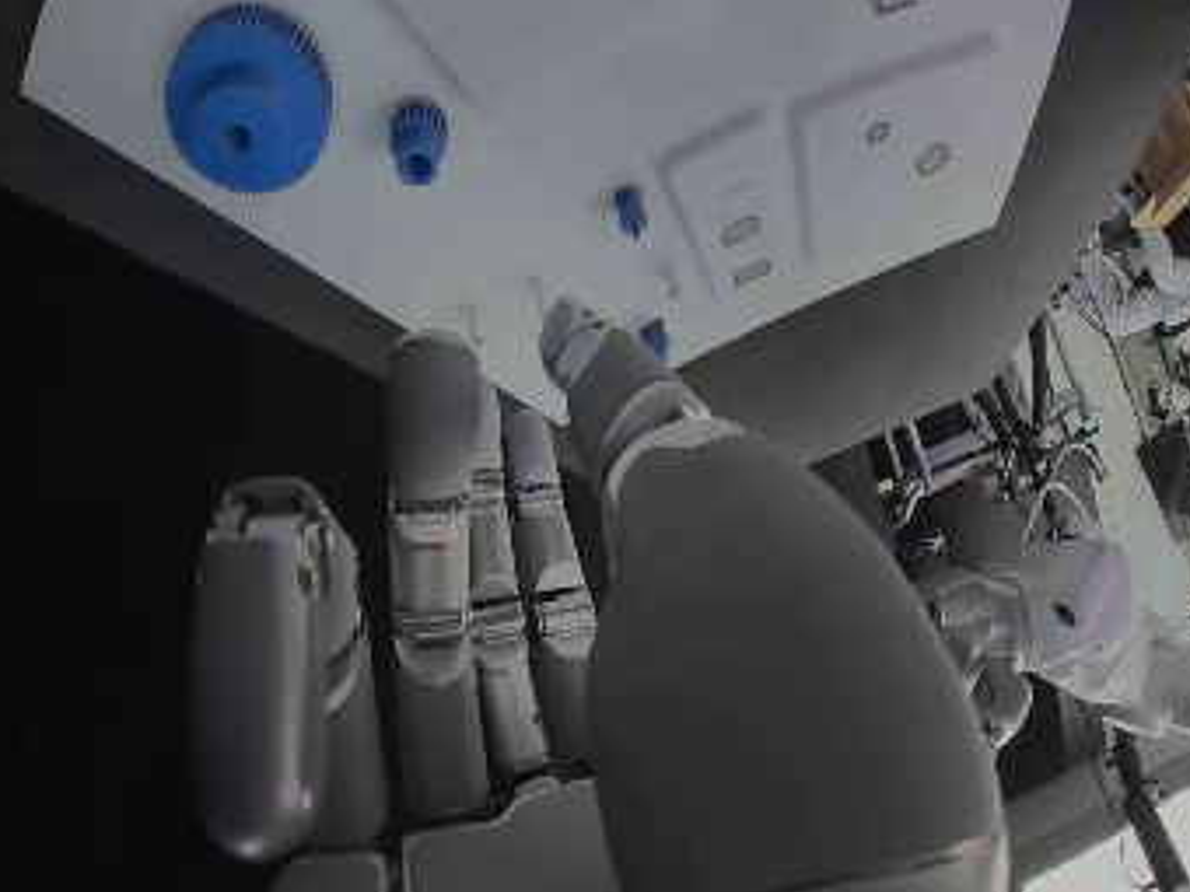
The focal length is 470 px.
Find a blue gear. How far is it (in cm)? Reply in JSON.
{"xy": [418, 124], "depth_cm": 13.6}
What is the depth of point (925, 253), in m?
0.293
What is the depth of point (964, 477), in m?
1.429
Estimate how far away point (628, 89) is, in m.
0.158
